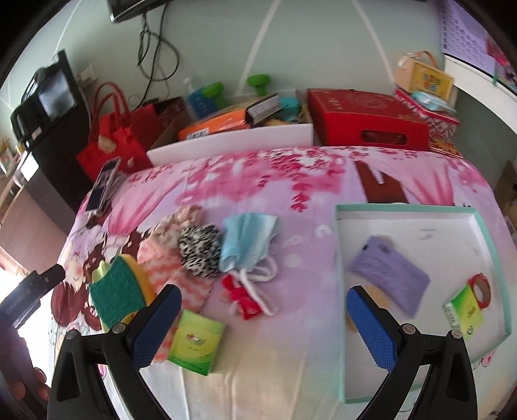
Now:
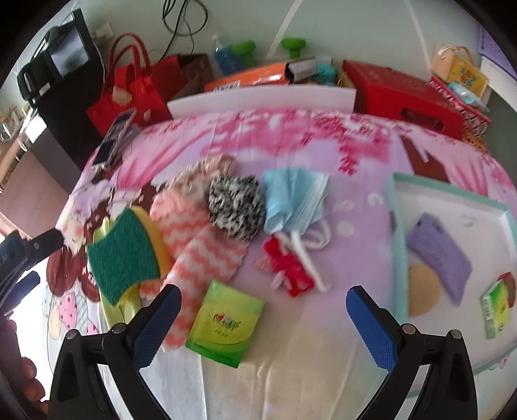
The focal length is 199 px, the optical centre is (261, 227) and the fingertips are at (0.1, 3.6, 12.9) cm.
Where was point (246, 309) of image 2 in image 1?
[210, 330]
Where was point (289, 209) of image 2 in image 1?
[237, 252]
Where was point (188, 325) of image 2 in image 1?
[168, 343]
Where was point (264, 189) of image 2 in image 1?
[223, 235]
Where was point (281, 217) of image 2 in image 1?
[232, 259]
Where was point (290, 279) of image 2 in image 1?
[243, 306]
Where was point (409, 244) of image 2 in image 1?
[352, 269]
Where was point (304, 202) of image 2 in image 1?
[253, 243]
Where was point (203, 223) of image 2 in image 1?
[176, 266]
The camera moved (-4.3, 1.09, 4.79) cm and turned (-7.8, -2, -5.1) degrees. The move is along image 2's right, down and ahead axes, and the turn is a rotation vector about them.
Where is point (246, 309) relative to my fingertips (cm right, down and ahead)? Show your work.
Same point in image 1: (210, 330)
Lens distortion: too large to triangulate
Estimated depth ~ 14.6 cm
Right of the camera ~ -1.2 cm
Down from the camera ~ 6.3 cm
From the fingertips = (right, down, depth) - fingertips = (-1.2, 6.3, 14.6) - (0.1, 3.6, 12.9) = (-1.3, 2.7, 1.7) cm
Is that point where the fingertips would close? no
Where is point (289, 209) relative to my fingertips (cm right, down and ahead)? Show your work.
Same point in image 1: (237, 252)
Lens distortion: small
With the camera's turn undone = (237, 252) rotated by (7.8, 2, 5.1) degrees = (243, 223)
Parallax in x = 243 - 289 = -46 px
Pixels from centre = 243 - 261 = -18 px
Depth = (focal length * move right - pixels from centre * move ahead) / parallax = (199 * (-4.3) - (-18) * 4.79) / (-46) = (-855.7 - (-86.22)) / (-46) = -769.48 / (-46) = 16.7 cm
Right of the camera = (x - centre x) * depth / focal length = (289 - 261) * 16.7 / 199 = 2.3 cm
Down from the camera = (y - centre y) * depth / focal length = (209 - 227) * 16.7 / 199 = -1.5 cm
From the fingertips = (right, down, depth) - fingertips = (2.3, -1.5, 16.7) - (0.1, 3.6, 12.9) = (2.2, -5.1, 3.8) cm
Is that point where the fingertips would close? no
